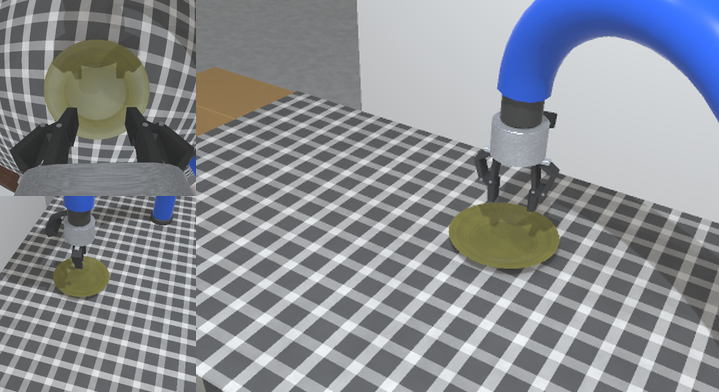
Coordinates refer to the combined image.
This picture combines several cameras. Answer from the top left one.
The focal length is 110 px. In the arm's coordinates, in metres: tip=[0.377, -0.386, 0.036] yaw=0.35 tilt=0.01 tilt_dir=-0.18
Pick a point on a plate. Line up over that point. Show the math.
Plate: pixel (96, 87)
Spot straight below the gripper: (100, 93)
Offset right in the picture ~ -0.006 m
Offset up in the picture ~ 0.012 m
Picture right, in the arm's axes = (cos(yaw), sin(yaw)) = (cos(0.35), sin(0.35)) = (0.939, 0.343)
Picture up, in the arm's axes = (-sin(yaw), cos(yaw)) = (-0.343, 0.939)
Move = offset right * picture right + offset up * picture up = -0.006 * (0.939, 0.343) + 0.012 * (-0.343, 0.939) = (-0.010, 0.009) m
Target = tip + move = (0.377, -0.386) + (-0.010, 0.009) = (0.367, -0.377) m
Distance to move = sqrt((-0.010)**2 + 0.009**2) = 0.013 m
Lined up already (within 0.02 m)? 0.013 < 0.02, so yes
